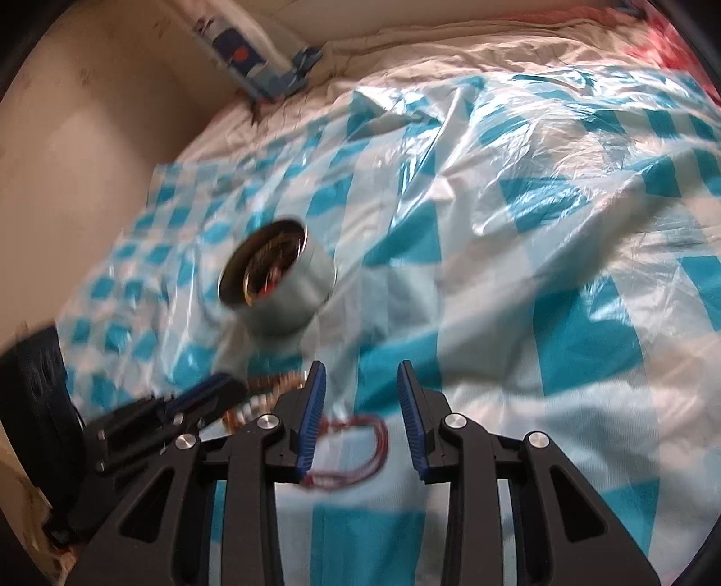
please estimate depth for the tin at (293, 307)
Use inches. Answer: It's roughly 8.1 inches from the lens.
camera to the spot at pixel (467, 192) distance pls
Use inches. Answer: Close to 7.5 inches.
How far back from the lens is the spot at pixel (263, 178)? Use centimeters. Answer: The depth is 47.6 centimeters.
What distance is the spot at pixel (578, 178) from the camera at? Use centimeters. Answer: Approximately 14.1 centimeters.
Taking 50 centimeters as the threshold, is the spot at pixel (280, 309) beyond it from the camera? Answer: Nope
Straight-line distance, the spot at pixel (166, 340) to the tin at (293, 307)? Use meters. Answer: The distance is about 0.181 meters.
